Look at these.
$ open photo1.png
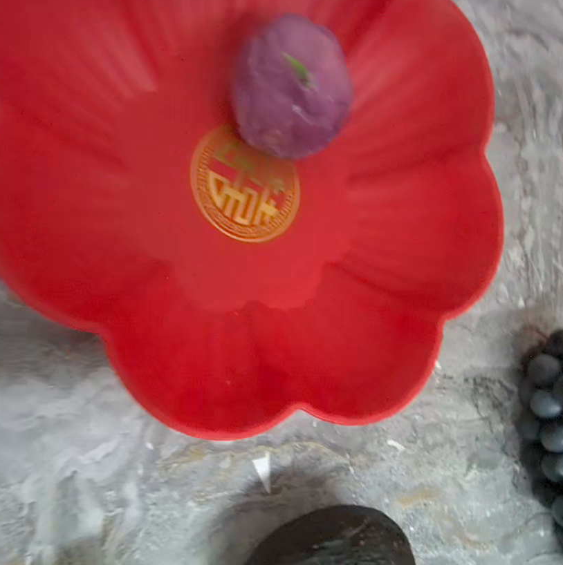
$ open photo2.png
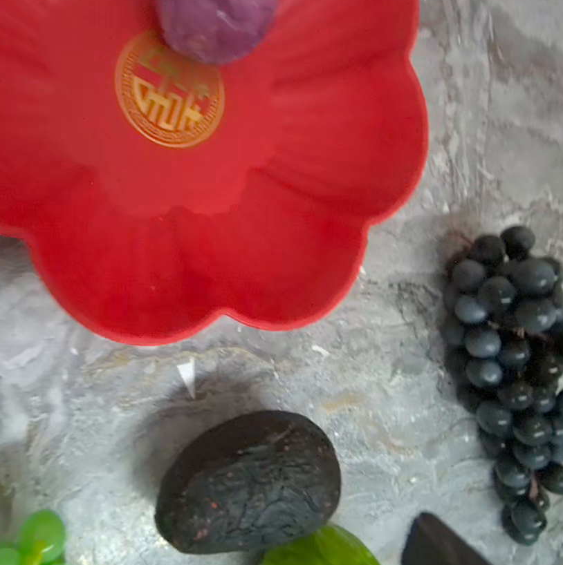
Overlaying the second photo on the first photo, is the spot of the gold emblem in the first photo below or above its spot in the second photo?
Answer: below
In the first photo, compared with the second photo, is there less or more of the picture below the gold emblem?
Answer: less
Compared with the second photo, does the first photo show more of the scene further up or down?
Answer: up
